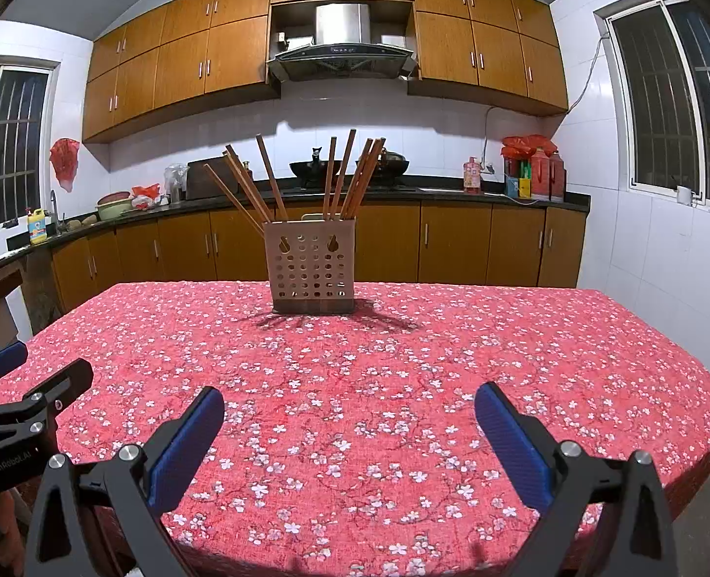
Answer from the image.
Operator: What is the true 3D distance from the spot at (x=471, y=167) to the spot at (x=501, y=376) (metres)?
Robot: 1.990 metres
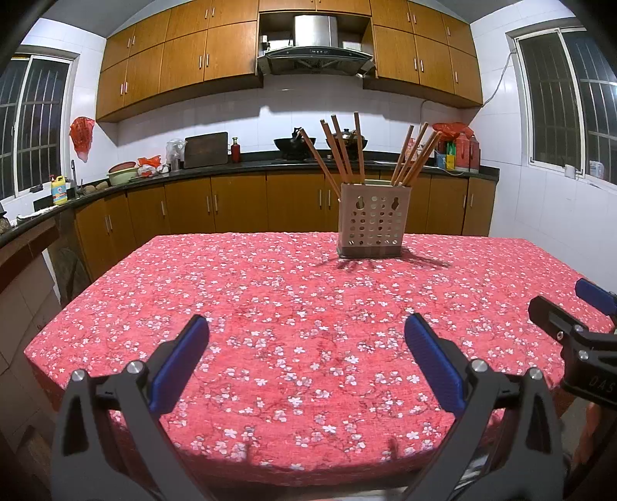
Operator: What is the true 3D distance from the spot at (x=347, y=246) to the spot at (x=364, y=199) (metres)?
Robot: 0.090 metres
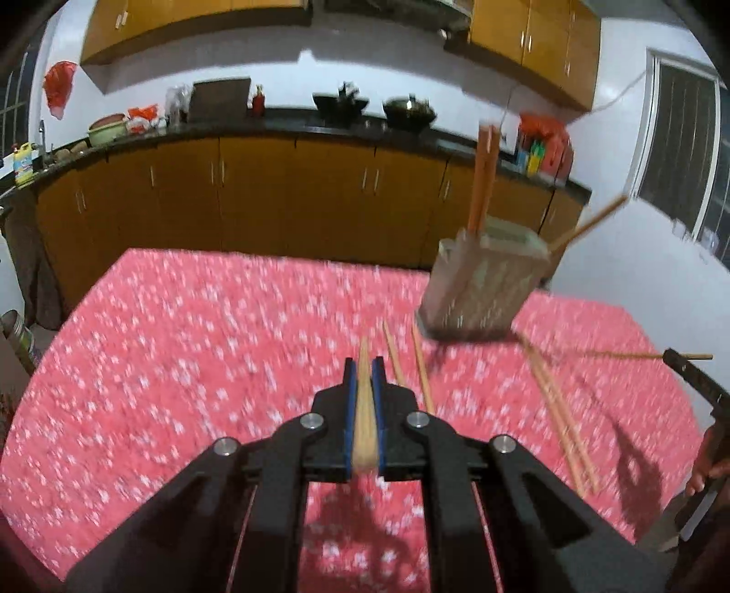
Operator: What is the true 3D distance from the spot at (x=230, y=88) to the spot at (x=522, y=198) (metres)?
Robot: 1.975 metres
